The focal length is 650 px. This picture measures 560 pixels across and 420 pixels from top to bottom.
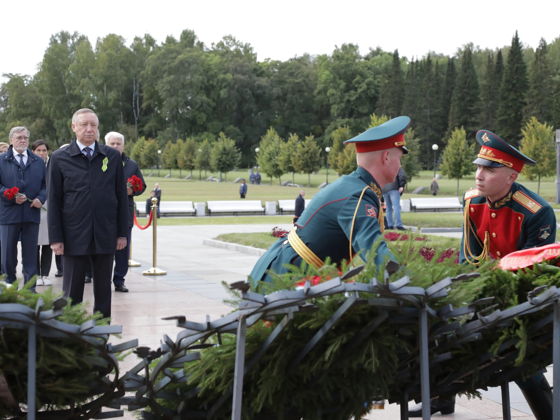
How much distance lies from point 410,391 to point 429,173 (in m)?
75.2

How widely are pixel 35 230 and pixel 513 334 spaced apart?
7124 millimetres

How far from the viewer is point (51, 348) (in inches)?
74.0

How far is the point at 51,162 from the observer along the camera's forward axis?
5499 millimetres

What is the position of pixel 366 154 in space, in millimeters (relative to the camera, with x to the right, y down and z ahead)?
(408, -265, 3079)

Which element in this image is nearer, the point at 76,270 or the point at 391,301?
the point at 391,301

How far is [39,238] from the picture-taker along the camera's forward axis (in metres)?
9.49

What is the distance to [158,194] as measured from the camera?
1162 inches

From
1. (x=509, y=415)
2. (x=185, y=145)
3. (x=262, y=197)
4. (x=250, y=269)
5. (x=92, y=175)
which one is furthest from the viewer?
(x=185, y=145)

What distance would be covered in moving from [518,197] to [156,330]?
156 inches

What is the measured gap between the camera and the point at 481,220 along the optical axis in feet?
14.1

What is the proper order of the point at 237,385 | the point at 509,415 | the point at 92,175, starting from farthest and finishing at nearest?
the point at 92,175 → the point at 509,415 → the point at 237,385

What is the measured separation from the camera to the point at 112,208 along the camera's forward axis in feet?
18.6

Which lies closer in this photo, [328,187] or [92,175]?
[328,187]

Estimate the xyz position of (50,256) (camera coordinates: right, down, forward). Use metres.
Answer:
(-3.41, 0.70, 9.73)

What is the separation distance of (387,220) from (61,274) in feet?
37.2

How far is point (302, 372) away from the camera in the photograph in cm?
208

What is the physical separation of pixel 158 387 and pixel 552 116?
82169 millimetres

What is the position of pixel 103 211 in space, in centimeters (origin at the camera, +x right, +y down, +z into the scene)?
(-151, 2, 559)

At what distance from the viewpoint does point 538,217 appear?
4.01m

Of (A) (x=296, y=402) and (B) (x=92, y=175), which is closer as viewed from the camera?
(A) (x=296, y=402)

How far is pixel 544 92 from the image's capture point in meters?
76.3

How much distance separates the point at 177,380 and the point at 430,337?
845 millimetres
